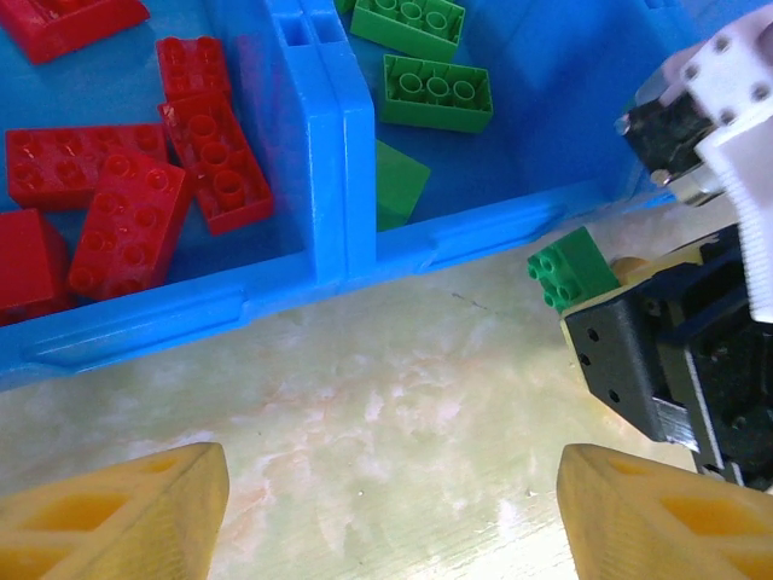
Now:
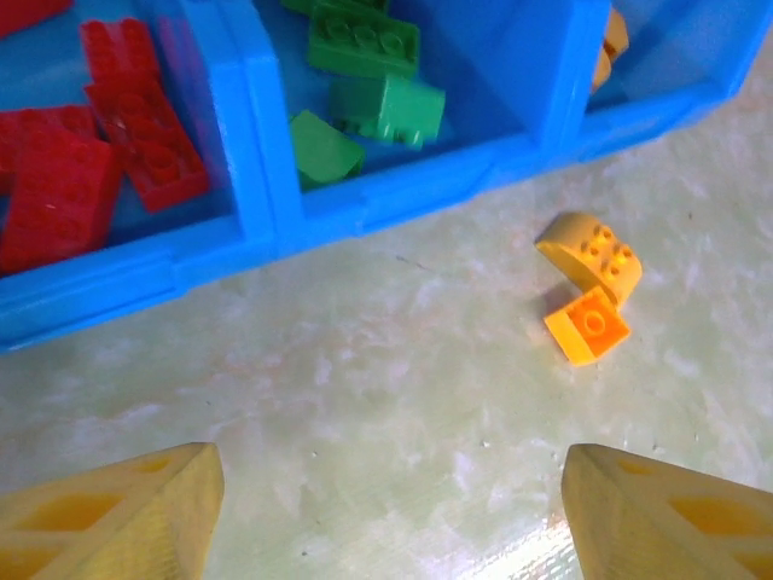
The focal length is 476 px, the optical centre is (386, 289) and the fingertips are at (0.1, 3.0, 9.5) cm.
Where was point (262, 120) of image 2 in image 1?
[352, 167]
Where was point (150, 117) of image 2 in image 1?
[220, 139]
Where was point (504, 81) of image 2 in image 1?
[577, 127]
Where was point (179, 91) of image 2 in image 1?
[251, 113]
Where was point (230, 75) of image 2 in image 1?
[326, 124]
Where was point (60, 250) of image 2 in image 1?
[129, 275]
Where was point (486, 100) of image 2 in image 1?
[556, 147]
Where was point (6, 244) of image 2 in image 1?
[76, 264]
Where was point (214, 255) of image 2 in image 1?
[284, 293]
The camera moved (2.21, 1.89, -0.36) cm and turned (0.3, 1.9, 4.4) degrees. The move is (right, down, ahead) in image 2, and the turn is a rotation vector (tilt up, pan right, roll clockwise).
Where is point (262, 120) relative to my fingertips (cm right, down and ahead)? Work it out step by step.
In image 1: (352, 167)
Lens distortion: small
Without the rotation = (352, 167) rotated by (-0.3, -1.9, -4.4) degrees = (327, 173)
Shift in x = 327 − 262 = 65 px
Pixels from centre = 327 − 386 = -59 px
Depth = (focal length × move right − pixels from centre × move ahead) / shift = (476 × 2.21 − (-59) × (-0.36)) / 65 = (1051.96 − 21.24) / 65 = 1030.72 / 65 = 15.9 cm
Right of the camera = (x − centre x) × depth / focal length = (262 − 386) × 15.9 / 476 = -4.1 cm
Down from the camera = (y − centre y) × depth / focal length = (120 − 289) × 15.9 / 476 = -5.6 cm
Offset = (right, down, depth) − fingertips = (-4.1, -5.6, 15.9) − (0.1, 3.0, 9.5) = (-4.2, -8.6, 6.4) cm
Between the fingers? no
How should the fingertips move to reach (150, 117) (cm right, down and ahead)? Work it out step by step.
In image 1: (220, 139)
Lens distortion: small
Without the rotation = (220, 139) rotated by (-0.3, -1.9, -4.4) degrees = (191, 154)
Shift in x = 191 − 150 = 41 px
Pixels from centre = 191 − 386 = -195 px
Depth = (focal length × move right − pixels from centre × move ahead) / shift = (476 × 2.21 − (-195) × (-0.36)) / 41 = (1051.96 − 70.2) / 41 = 981.76 / 41 = 23.9 cm
Right of the camera ≈ -12.0 cm
Down from the camera ≈ -8.7 cm
Offset = (right, down, depth) − fingertips = (-12.0, -8.7, 23.9) − (0.1, 3.0, 9.5) = (-12.1, -11.7, 14.4) cm
Between the fingers? no
